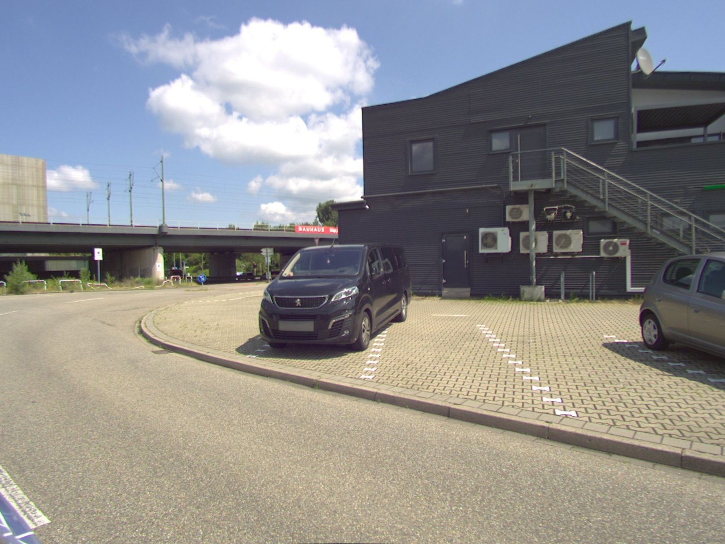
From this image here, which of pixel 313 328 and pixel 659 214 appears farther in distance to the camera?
pixel 659 214

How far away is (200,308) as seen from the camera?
15.8 m

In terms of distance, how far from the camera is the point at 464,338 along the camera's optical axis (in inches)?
335

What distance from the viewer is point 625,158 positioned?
583 inches

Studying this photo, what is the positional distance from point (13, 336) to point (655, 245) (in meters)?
18.4

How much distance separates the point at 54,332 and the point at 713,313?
13621 mm

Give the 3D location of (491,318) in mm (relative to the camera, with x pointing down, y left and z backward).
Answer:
(1094, -3122, -11095)

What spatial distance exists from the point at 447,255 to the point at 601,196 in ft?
17.4

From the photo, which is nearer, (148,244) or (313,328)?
(313,328)

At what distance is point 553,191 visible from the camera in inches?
611

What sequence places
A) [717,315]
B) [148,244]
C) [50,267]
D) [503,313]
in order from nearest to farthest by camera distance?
[717,315]
[503,313]
[148,244]
[50,267]

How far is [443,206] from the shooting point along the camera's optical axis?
1683 centimetres

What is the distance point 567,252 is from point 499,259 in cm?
219

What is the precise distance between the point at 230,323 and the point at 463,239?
29.9 ft

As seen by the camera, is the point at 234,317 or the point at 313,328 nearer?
the point at 313,328

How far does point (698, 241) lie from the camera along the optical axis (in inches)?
517

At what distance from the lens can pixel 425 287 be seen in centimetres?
1723

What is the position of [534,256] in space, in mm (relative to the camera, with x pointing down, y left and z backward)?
(-486, -5683, -15160)

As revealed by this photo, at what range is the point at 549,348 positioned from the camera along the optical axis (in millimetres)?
7572

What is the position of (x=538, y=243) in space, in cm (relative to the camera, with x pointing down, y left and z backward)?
(-93, -589, -1537)

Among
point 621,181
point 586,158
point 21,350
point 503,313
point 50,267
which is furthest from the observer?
point 50,267

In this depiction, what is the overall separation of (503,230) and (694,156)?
5.95 metres

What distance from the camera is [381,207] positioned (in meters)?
17.6
